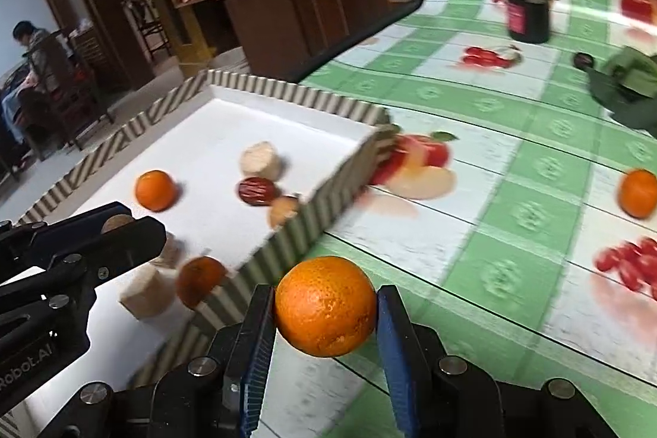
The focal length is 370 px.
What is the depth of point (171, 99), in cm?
33.6
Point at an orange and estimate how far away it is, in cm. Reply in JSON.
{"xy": [325, 306], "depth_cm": 10.6}
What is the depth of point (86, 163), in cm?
28.7
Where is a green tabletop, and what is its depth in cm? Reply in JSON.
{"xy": [524, 198], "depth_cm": 20.1}
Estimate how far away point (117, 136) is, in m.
0.304
